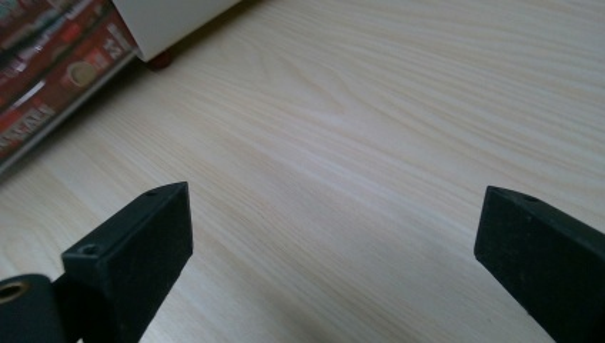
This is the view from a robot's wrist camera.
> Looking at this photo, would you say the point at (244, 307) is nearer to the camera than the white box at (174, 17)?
yes
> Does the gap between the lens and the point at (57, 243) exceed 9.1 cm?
yes
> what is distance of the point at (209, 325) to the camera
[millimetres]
131 mm.
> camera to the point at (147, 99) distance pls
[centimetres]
Close to 20.4 cm.
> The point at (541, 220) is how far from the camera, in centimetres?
About 6.9 cm from the camera.
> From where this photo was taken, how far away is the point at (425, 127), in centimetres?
18.0 cm from the camera.
